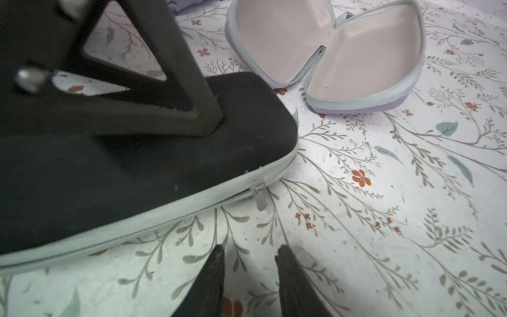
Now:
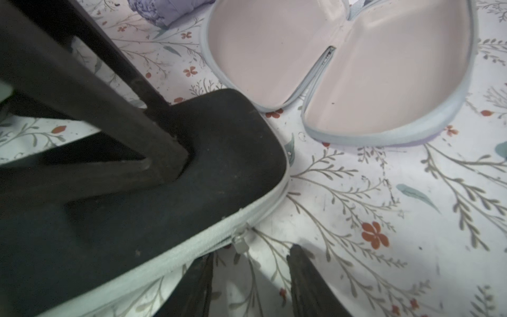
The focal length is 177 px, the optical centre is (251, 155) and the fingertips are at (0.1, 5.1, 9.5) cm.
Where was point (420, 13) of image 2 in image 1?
[386, 29]
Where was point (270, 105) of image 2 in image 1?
[281, 80]
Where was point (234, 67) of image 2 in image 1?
[252, 47]
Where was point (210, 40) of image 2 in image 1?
[237, 23]
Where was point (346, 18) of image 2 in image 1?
[332, 26]
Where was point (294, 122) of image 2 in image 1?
[296, 99]
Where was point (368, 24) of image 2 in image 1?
[349, 33]
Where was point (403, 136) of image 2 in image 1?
[382, 99]
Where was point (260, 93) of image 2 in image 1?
[273, 69]
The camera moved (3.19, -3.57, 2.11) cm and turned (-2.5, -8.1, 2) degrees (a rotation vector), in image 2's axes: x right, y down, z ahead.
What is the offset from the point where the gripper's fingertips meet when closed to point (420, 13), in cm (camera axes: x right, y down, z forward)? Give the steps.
Same point in image 1: (386, 29)
Lens distortion: small, but non-square pixels can throw off triangulation
Depth ≈ 15.9 cm
Right of the camera ≈ 15.3 cm
Down from the camera ≈ -11.9 cm
From the fingertips = (right, down, depth) - fingertips = (15.3, -11.9, 15.9) - (0.1, 5.1, 9.5) = (15.2, -17.0, 6.4) cm
Between the fingers? no
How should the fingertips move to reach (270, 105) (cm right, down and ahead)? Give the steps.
Same point in image 1: (281, 80)
Lens distortion: small, but non-square pixels can throw off triangulation
Depth ≈ 14.6 cm
Right of the camera ≈ 1.6 cm
Down from the camera ≈ -3.8 cm
From the fingertips = (right, down, depth) - fingertips = (1.6, -3.8, 14.6) - (0.1, 5.1, 9.5) = (1.5, -8.9, 5.1) cm
Between the fingers? no
